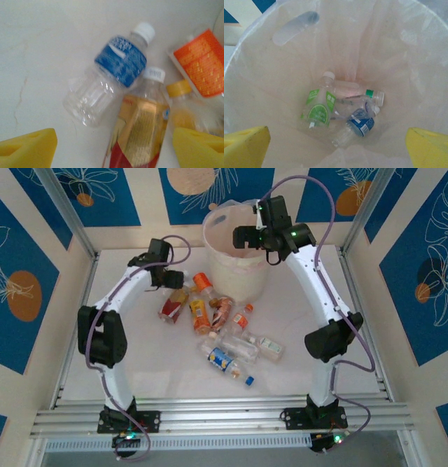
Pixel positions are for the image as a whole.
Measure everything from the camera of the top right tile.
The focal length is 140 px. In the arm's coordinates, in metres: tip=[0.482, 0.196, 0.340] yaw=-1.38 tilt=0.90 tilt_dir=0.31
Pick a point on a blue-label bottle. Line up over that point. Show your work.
Blue-label bottle: at (360, 126)
Spot straight below the gripper: (353, 142)
Error right in the image ≈ 0.019 m
Error up in the image ≈ 0.035 m
Image right, in the arm's axes = (cos(yaw), sin(yaw)) = (cos(-1.38), sin(-1.38)) = (0.190, -0.982)
Image up, in the arm's axes = (-sin(yaw), cos(yaw)) = (0.982, 0.190)
Move = error right × image right + error up × image up = 0.019 × (0.190, -0.982) + 0.035 × (0.982, 0.190) = (0.038, -0.012) m
New position = tip + move = (0.482, 0.196) + (0.038, -0.012) = (0.520, 0.184) m
Distance to move = √(0.038² + (-0.012)²) = 0.040 m
Already lined up (within 0.02 m)? 0.040 ≥ 0.02, so no
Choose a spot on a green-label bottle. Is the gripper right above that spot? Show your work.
Green-label bottle: at (319, 108)
Spot straight below the gripper: (353, 142)
Error right in the image ≈ -0.068 m
Error up in the image ≈ 0.065 m
Image right, in the arm's axes = (cos(yaw), sin(yaw)) = (cos(-1.38), sin(-1.38)) = (0.190, -0.982)
Image up, in the arm's axes = (-sin(yaw), cos(yaw)) = (0.982, 0.190)
Move = error right × image right + error up × image up = -0.068 × (0.190, -0.982) + 0.065 × (0.982, 0.190) = (0.051, 0.079) m
New position = tip + move = (0.482, 0.196) + (0.051, 0.079) = (0.533, 0.275) m
Distance to move = √(0.051² + 0.079²) = 0.094 m
Lined up (within 0.02 m)? 0.094 ≥ 0.02, so no
